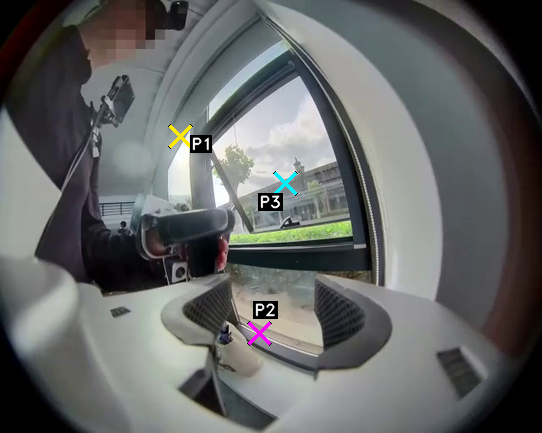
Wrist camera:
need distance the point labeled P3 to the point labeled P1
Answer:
1.071 metres
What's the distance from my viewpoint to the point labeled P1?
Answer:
0.923 metres
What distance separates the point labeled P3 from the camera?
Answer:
0.737 metres
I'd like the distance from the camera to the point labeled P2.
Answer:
0.789 metres
